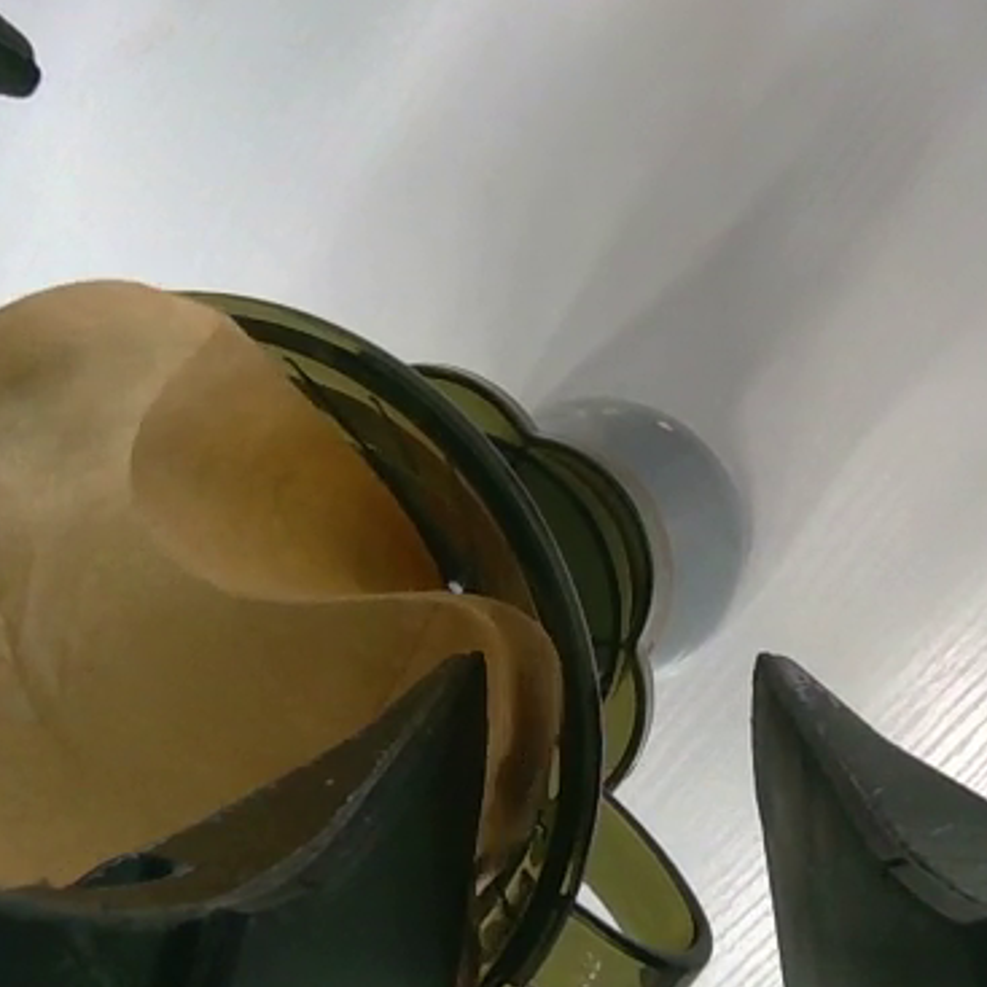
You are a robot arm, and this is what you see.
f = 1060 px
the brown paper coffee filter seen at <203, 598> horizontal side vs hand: Left
